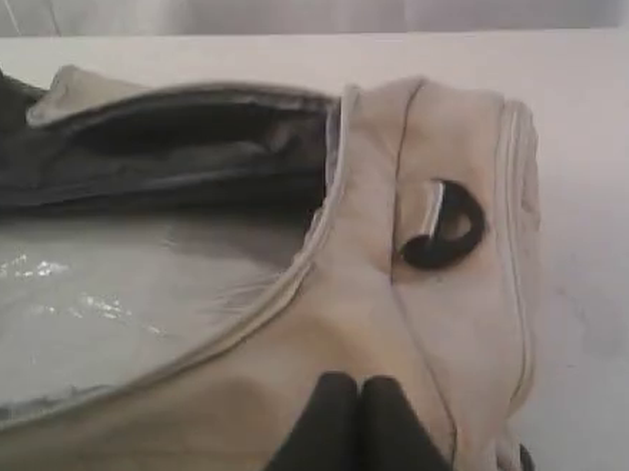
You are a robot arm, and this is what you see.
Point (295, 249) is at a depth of 40 cm.
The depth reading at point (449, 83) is 65 cm.
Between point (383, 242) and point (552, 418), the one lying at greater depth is point (552, 418).
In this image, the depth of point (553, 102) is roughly 61 cm.
